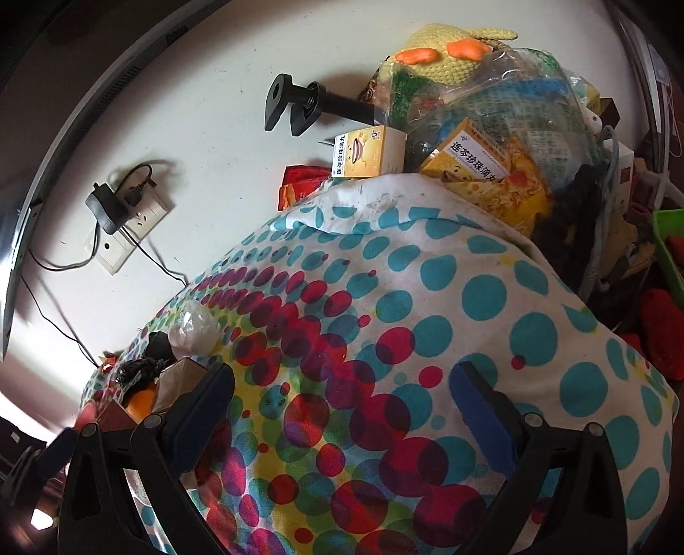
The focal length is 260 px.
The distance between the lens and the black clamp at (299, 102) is 9.4 inches.
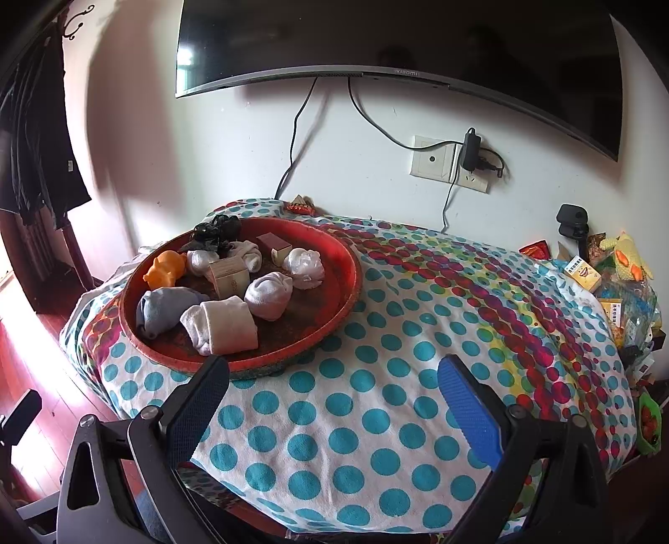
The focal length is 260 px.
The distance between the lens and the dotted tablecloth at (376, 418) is 7.9 inches.
